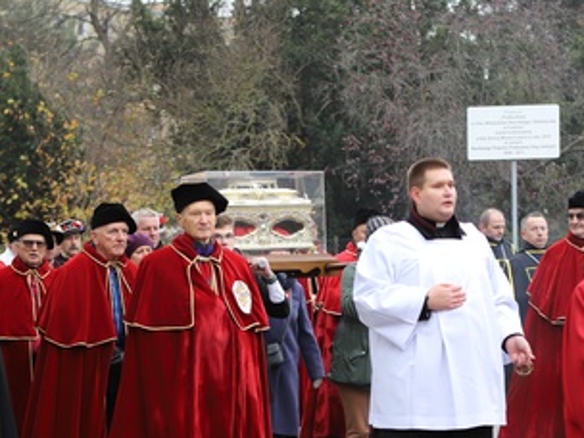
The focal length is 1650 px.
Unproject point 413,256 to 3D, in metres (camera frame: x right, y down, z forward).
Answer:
(0.64, 0.20, 8.58)

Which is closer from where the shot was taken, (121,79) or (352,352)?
(352,352)

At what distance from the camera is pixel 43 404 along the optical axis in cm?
1098

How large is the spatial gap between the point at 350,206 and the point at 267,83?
407 centimetres

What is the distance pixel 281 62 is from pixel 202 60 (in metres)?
2.02

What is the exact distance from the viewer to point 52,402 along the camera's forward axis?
35.9ft

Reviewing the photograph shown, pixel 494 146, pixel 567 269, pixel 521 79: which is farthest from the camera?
pixel 521 79

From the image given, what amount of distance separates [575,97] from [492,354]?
31231 mm

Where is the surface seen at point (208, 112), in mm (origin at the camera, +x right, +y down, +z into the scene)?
(-1920, -2444, 38127)

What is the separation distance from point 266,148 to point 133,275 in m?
28.5

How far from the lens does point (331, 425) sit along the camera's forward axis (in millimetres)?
14233

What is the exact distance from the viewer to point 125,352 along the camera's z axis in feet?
32.4

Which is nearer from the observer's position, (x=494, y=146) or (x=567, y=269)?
(x=567, y=269)

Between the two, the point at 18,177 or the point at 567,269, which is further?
the point at 18,177

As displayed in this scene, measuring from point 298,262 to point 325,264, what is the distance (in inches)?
10.6

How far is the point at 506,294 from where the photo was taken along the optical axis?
866 cm

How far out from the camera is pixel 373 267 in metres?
8.65

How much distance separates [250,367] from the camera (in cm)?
959

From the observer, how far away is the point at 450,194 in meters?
8.54

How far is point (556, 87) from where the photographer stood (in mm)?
38666

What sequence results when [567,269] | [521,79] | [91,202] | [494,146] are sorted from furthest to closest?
[521,79], [91,202], [494,146], [567,269]

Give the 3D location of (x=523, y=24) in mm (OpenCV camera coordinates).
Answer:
(5512, -4631, 39492)

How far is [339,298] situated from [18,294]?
3.27 meters
